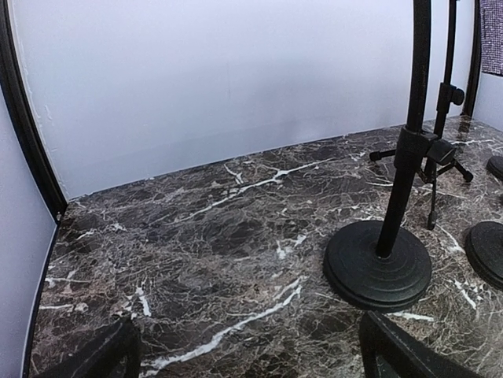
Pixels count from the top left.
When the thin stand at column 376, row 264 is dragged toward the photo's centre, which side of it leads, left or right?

left

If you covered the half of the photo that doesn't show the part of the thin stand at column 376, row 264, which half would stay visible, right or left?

right

